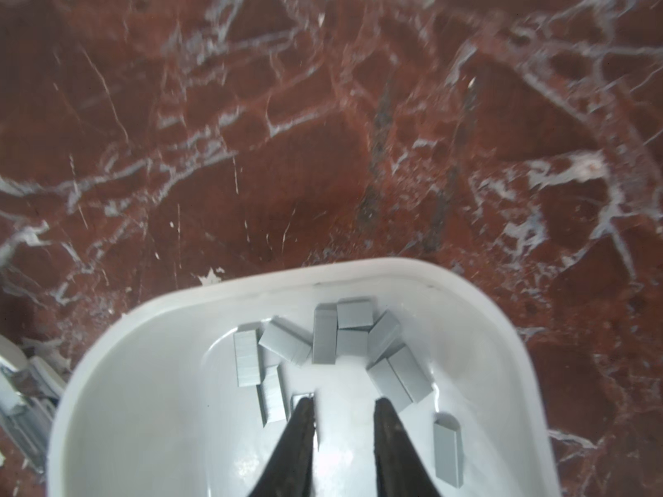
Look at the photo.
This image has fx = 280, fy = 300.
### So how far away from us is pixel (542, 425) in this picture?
9.1 cm

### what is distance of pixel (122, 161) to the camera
17.2 cm

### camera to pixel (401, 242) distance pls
16.5 cm

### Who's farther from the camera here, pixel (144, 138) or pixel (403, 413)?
pixel (144, 138)

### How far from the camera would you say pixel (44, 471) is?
15.6 cm

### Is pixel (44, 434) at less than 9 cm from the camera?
no

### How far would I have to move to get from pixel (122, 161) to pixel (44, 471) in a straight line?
16.6 cm

